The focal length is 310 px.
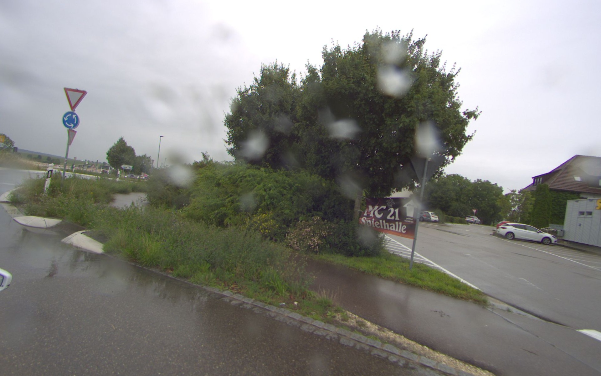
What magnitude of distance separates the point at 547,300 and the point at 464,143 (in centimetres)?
375

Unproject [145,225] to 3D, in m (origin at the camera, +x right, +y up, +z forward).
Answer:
(-3.19, -0.58, 6.32)

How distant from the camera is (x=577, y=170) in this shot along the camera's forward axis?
43.8 m

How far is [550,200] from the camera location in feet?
112

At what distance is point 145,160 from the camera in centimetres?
7524

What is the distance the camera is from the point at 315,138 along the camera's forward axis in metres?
8.57

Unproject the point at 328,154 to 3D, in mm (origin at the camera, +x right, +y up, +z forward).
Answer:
(699, 1045, 8095)

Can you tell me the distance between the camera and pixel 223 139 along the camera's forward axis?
1319cm

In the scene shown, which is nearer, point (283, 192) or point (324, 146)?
point (324, 146)

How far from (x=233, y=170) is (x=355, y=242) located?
501cm

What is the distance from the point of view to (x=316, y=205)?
10.8 meters

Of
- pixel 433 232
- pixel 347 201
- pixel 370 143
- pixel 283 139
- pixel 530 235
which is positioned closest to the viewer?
pixel 370 143

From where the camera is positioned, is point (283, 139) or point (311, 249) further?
point (283, 139)

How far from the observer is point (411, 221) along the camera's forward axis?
7584mm

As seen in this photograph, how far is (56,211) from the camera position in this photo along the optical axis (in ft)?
23.7

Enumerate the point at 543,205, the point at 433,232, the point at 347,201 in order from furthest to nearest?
the point at 543,205 → the point at 433,232 → the point at 347,201

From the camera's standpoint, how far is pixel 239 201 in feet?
33.1

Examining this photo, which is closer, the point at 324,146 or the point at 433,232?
the point at 324,146

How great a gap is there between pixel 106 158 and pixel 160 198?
160 ft

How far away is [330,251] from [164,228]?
4258 mm

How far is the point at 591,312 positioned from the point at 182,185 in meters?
13.5

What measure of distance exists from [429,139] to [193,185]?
1019 centimetres

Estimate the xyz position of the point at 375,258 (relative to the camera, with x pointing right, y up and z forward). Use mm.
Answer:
(1960, -1573, 8229)
